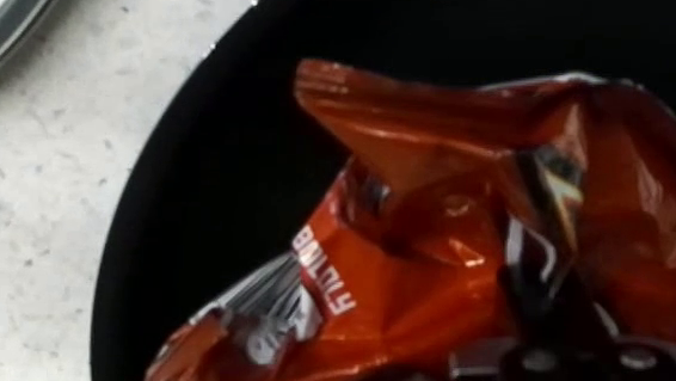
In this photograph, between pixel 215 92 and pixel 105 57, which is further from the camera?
pixel 105 57

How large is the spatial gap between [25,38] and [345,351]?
140 millimetres

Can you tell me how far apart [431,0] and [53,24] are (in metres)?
0.104

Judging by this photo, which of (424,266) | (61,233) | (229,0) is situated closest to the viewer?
(424,266)

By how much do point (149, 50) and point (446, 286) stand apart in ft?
0.430

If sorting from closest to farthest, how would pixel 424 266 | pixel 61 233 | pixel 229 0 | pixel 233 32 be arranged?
pixel 424 266
pixel 233 32
pixel 229 0
pixel 61 233

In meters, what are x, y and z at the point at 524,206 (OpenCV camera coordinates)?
(0.032, 0.003, 0.148)

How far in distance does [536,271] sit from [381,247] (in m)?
0.028

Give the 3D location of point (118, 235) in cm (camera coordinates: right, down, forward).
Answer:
(-5.1, 1.1, 20.4)

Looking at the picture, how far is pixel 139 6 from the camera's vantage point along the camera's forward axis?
24.5cm

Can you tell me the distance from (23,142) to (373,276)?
0.472ft

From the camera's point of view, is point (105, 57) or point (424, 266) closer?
point (424, 266)

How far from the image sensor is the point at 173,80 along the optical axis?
0.253 metres

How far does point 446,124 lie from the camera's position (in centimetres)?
14.9

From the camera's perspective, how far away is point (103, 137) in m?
0.259

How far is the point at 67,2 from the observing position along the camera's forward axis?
0.243 metres

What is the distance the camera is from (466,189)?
15.2 centimetres

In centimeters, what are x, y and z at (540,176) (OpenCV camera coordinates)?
(3.4, -0.2, 14.7)

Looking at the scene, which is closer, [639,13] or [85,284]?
[639,13]

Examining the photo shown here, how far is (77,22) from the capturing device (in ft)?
0.806

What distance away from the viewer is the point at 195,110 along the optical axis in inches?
7.65

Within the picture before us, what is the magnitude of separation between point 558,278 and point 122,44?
0.495ft

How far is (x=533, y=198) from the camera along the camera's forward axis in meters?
0.148
